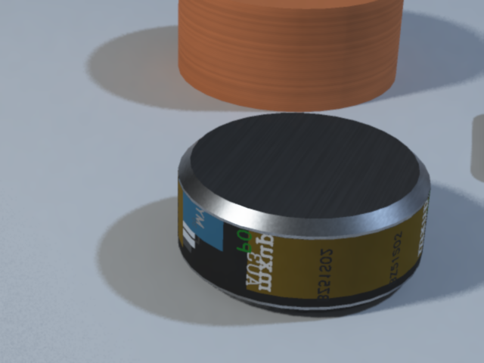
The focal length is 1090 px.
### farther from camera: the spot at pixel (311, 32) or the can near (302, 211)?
The spot at pixel (311, 32).

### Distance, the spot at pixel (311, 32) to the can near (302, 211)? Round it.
15 centimeters.

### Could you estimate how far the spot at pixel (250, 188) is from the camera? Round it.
35 centimeters.

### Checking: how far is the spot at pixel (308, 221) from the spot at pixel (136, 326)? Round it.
6 centimeters.

